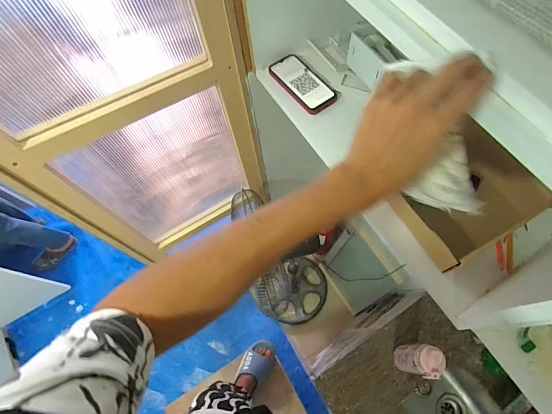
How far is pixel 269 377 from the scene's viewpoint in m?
1.31

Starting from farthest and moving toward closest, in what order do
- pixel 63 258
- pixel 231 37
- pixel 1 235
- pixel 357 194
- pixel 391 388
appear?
pixel 63 258
pixel 1 235
pixel 391 388
pixel 231 37
pixel 357 194

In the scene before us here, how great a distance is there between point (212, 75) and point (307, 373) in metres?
1.74

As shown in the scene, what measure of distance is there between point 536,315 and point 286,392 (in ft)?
3.99

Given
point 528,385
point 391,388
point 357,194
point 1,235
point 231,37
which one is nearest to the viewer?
point 357,194

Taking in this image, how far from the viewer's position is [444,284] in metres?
0.54

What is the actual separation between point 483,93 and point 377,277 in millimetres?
1746

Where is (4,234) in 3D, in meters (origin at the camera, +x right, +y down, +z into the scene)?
(-1.494, 0.151, 1.953)

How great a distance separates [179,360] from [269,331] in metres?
0.62

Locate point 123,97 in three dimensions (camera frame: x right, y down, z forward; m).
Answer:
(-0.315, -0.229, 0.709)

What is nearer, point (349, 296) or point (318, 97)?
point (318, 97)

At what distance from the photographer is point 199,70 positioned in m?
0.74

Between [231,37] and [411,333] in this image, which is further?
[411,333]

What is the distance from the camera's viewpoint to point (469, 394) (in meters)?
1.17

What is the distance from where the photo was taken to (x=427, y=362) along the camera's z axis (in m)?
0.80

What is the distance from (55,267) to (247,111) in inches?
88.97

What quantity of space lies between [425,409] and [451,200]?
49.81 inches

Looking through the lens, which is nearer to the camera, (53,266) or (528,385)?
(528,385)

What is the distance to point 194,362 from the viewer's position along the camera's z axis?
214.5cm

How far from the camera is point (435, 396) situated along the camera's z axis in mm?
1199

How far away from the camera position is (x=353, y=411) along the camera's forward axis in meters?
1.00

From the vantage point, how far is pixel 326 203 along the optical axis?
0.937 ft

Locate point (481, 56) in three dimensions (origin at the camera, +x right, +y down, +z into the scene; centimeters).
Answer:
(17.3, -12.7, 25.1)
